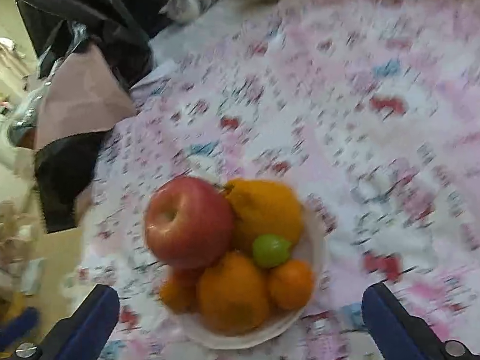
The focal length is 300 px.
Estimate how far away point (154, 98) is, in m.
0.715
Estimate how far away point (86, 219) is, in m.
0.565
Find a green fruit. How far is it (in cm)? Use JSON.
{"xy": [269, 248], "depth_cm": 26.2}
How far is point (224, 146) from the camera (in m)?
0.485
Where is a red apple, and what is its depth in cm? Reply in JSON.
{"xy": [188, 219], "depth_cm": 23.3}
